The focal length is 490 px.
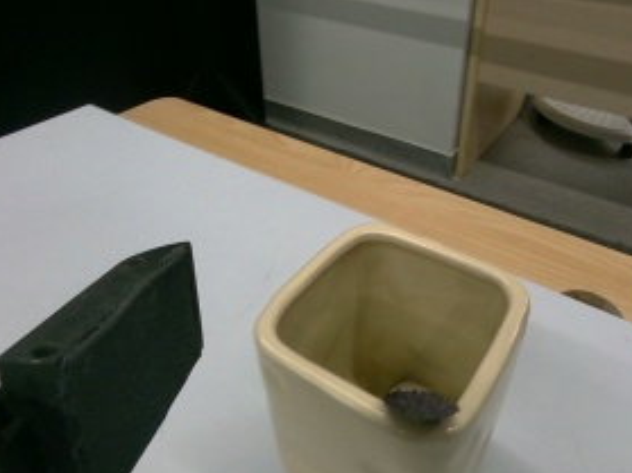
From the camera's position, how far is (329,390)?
147mm

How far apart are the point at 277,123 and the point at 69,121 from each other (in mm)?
1374

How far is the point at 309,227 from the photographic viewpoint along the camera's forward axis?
385 millimetres

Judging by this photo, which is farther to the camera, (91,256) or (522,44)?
(522,44)

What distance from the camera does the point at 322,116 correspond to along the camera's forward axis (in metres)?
1.778

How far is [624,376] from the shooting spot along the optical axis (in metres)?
0.258

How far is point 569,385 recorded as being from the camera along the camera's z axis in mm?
258

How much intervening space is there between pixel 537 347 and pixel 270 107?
1750 mm

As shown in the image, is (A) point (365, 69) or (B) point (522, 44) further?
(A) point (365, 69)

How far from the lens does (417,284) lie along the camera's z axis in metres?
0.210

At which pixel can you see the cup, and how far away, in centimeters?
(393, 376), 25.3 centimeters

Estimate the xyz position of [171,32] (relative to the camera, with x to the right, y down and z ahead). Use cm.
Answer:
(-37.9, -54.4, 136.1)

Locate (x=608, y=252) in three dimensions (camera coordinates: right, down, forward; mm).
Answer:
(234, 13, 368)

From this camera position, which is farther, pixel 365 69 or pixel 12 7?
pixel 365 69

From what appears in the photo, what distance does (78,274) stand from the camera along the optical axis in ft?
1.177

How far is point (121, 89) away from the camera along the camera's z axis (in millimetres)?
1322

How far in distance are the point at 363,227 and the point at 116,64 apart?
1.260 meters

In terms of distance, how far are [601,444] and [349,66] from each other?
4.936 feet
